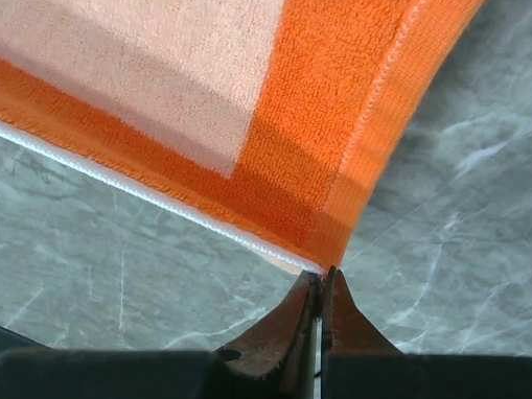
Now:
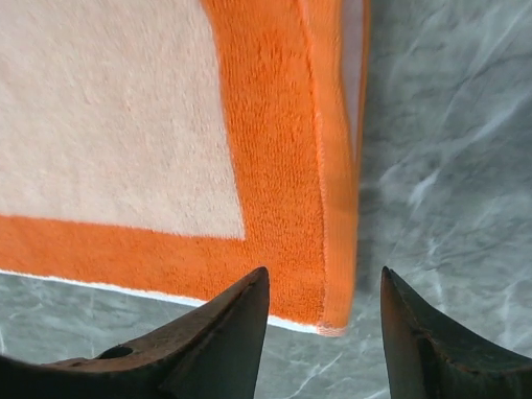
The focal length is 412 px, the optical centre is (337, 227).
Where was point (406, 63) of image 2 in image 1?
out of view
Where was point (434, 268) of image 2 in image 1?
[440, 244]
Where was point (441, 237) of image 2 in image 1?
[466, 214]
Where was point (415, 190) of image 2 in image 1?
[470, 156]
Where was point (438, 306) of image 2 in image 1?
[422, 284]
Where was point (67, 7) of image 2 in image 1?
out of view
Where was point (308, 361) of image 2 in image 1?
[255, 302]
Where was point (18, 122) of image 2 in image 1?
out of view
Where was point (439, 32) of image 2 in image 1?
out of view
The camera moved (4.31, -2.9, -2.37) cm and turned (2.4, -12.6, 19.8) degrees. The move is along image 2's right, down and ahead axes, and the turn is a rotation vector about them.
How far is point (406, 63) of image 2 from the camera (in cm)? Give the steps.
Same point in image 1: out of view, so can't triangulate
Depth by eye ≈ 14.4 cm
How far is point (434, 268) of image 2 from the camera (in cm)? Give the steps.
Same point in image 1: (440, 244)
Lens distortion: small
With the camera's turn undone = (440, 244) rotated by (-2.4, 12.6, -19.8) degrees = (545, 208)
Parallax in x = 545 - 434 = 111 px
Pixels from centre = 545 - 337 = 208 px
Depth = (focal length · move right - pixels from centre · move ahead) / parallax = (412 · 4.31 - 208 · (-2.37)) / 111 = (1775.72 - (-492.96)) / 111 = 2268.68 / 111 = 20.4 cm
